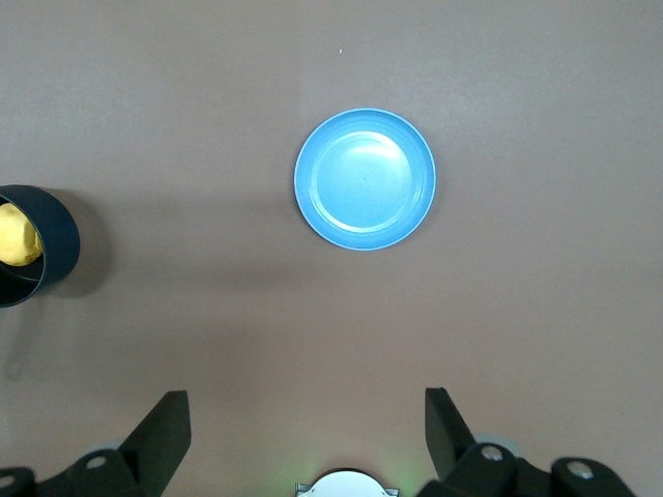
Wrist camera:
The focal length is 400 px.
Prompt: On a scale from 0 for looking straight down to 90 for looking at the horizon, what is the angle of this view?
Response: 13 degrees

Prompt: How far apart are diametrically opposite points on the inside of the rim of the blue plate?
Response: 7.1 inches

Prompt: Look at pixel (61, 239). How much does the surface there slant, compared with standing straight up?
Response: 4 degrees

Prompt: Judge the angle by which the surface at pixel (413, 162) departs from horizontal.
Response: 19 degrees

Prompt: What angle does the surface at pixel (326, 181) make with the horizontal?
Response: 2 degrees

